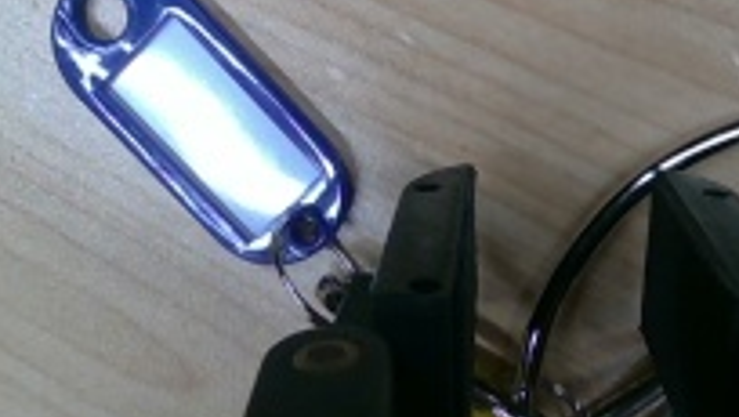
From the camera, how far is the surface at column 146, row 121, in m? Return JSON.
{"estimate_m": 0.112}

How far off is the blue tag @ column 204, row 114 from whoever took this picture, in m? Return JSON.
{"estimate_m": 0.110}

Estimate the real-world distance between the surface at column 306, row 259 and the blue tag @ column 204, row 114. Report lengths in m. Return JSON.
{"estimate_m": 0.024}

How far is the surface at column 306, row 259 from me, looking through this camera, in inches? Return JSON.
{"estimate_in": 4.6}

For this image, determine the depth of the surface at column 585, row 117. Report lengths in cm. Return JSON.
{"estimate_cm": 10.5}

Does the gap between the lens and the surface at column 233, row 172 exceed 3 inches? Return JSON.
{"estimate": true}

